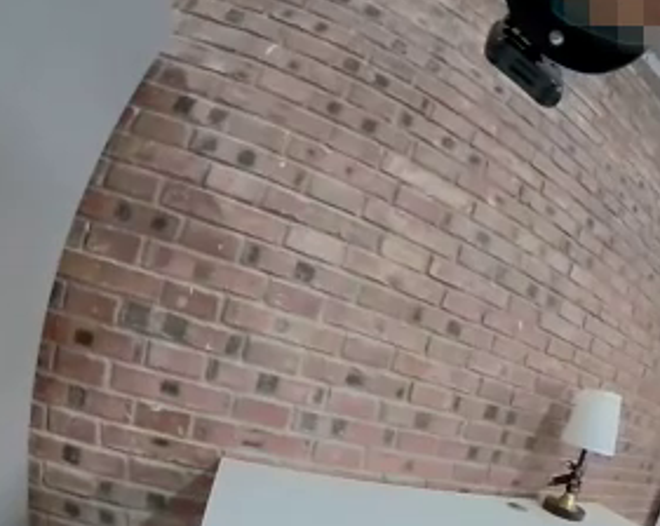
Report the depth value at the spot at pixel (x=193, y=506). Report lengths in inches. Answer in a sentence.

The spot at pixel (x=193, y=506) is at a depth of 25.3 inches.

The spot at pixel (x=207, y=409) is how far from the camera? Report lengths in inches. Answer in a sentence.

The distance between the lens and the spot at pixel (x=207, y=409) is 26.9 inches.

Which one's nearer, the spot at pixel (x=499, y=468) or the spot at pixel (x=658, y=473)? Answer in a sentence.

Out of the spot at pixel (x=499, y=468) and the spot at pixel (x=658, y=473), closest to the camera is the spot at pixel (x=499, y=468).

Is the spot at pixel (x=198, y=383) farther from the camera than the spot at pixel (x=574, y=200)?

No

Estimate the camera's range to the spot at pixel (x=330, y=365). Report lengths in inches. Answer in a sentence.

The camera sees the spot at pixel (x=330, y=365) at a depth of 29.1 inches.

